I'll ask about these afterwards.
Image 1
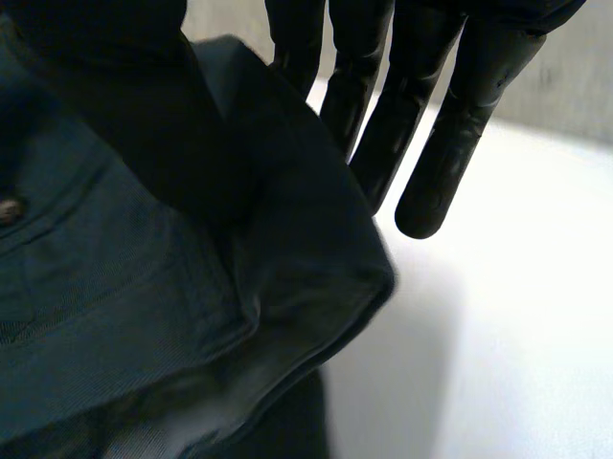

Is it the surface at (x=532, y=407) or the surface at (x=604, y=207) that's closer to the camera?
Looks like the surface at (x=532, y=407).

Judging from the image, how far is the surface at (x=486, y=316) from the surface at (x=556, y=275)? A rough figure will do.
Looks like 10 cm.

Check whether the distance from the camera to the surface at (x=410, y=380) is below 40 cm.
yes

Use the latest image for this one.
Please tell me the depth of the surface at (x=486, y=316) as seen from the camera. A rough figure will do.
Looks like 32 cm.

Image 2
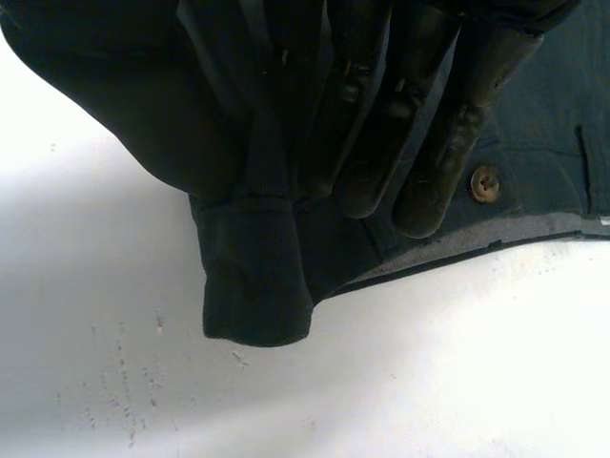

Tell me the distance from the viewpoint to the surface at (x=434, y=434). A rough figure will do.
Approximately 31 cm.

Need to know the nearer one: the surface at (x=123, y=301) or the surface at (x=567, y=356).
It's the surface at (x=123, y=301).

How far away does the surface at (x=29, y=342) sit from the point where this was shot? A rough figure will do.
Somewhere near 25 cm.

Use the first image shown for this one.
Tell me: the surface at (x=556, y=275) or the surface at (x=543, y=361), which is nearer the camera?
The nearer one is the surface at (x=543, y=361).

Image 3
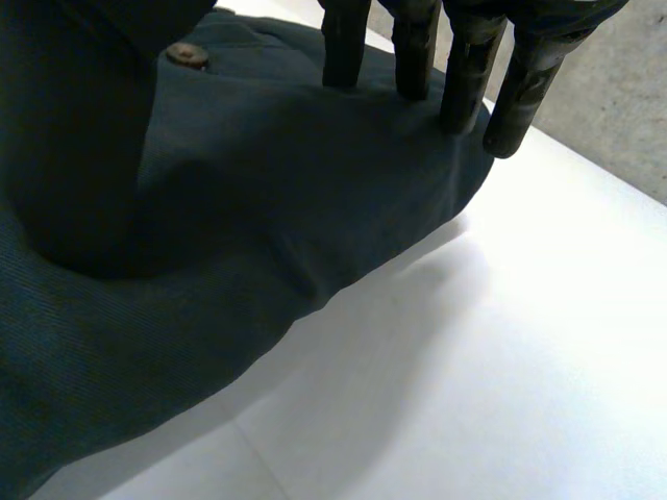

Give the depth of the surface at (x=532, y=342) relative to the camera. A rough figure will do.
The depth is 30 cm.

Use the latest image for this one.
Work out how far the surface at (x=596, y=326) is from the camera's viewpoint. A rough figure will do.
It's roughly 32 cm from the lens.

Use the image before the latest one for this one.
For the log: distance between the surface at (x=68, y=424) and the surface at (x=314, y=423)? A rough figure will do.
~17 cm

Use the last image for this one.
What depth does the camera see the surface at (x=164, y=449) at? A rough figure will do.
21 cm.

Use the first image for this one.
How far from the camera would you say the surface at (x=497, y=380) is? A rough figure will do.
The camera is 29 cm from the surface at (x=497, y=380).

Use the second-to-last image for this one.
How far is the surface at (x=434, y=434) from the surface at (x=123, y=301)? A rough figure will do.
Roughly 27 cm in a straight line.

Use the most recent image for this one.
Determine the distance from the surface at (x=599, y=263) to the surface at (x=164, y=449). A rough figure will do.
Best guess: 38 cm.

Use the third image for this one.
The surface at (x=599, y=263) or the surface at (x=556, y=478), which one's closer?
The surface at (x=556, y=478), by the look of it.

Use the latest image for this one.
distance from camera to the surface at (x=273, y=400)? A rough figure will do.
I'd estimate 24 cm.

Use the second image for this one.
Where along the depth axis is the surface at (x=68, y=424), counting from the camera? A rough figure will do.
Somewhere near 25 cm.

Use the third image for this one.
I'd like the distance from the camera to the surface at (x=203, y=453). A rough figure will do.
The depth is 21 cm.

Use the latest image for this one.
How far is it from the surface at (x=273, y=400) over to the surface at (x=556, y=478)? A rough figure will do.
My estimate is 18 cm.

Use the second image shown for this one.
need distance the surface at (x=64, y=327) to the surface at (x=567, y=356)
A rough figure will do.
Roughly 42 cm in a straight line.

